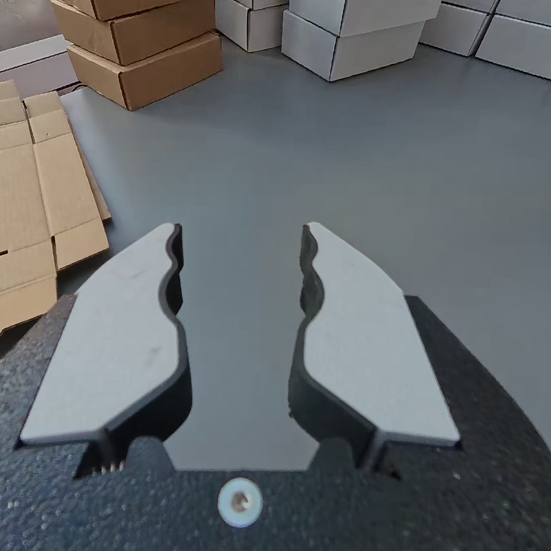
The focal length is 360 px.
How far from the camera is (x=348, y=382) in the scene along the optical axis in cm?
7.3

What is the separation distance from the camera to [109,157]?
0.332 m

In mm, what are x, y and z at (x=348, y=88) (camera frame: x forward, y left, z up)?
(450, -87, 238)

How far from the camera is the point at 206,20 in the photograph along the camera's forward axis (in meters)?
0.414

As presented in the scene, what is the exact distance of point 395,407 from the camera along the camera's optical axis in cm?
6.9

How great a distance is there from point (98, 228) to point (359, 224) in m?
0.208

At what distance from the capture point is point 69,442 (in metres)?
0.059

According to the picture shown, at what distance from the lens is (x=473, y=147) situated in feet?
1.267

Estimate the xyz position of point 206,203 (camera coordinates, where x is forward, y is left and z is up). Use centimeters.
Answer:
(30.5, 6.3, 6.4)

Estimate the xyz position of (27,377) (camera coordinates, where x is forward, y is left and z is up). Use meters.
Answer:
(0.067, 0.049, -0.020)

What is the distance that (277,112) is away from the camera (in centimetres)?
40.4

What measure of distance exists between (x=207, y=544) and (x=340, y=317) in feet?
0.173

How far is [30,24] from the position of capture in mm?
2220

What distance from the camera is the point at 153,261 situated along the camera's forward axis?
0.100 m
